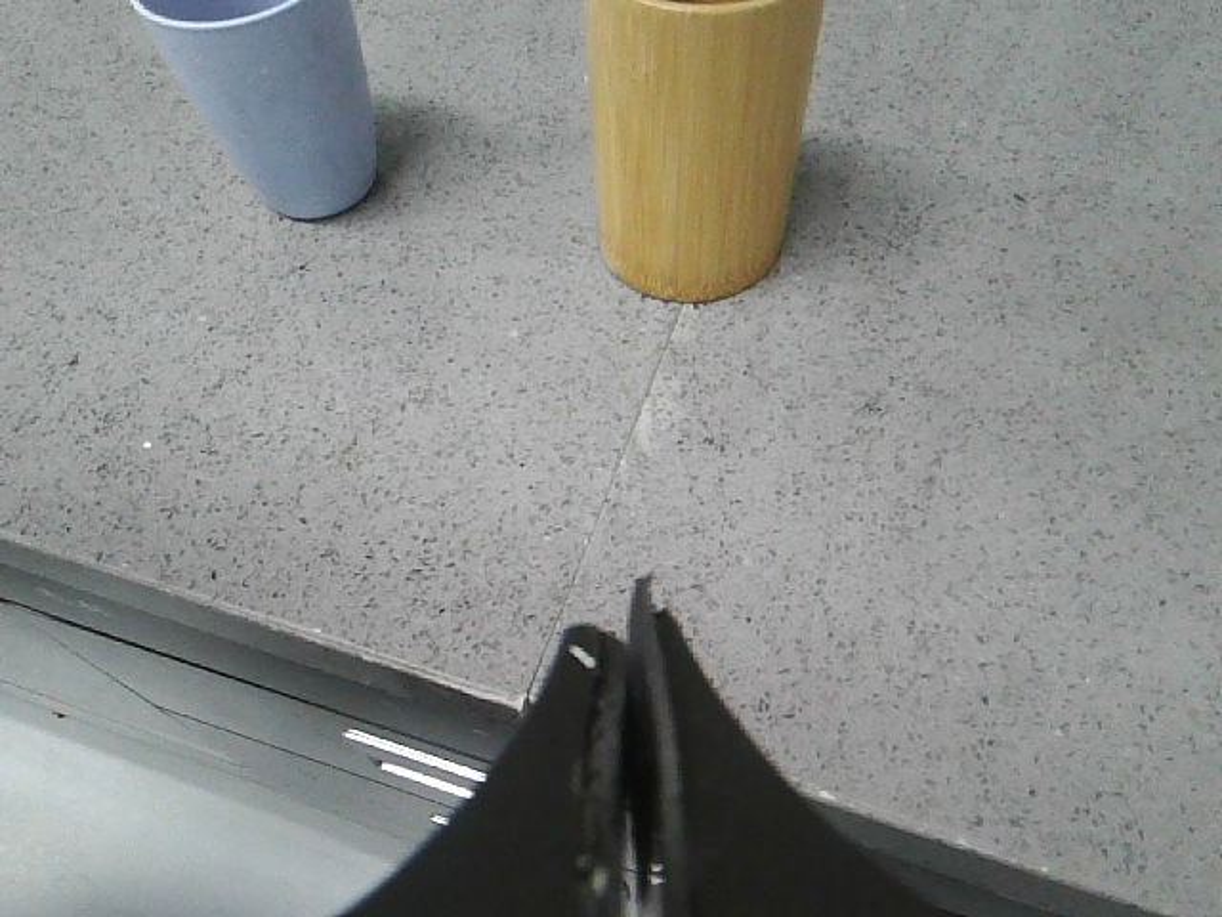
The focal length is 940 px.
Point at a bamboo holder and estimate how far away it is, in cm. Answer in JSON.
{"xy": [697, 85], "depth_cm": 30.3}
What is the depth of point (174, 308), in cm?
40.6
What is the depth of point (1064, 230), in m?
0.404
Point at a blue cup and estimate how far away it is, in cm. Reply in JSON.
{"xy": [270, 71], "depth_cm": 35.3}
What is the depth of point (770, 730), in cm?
29.3
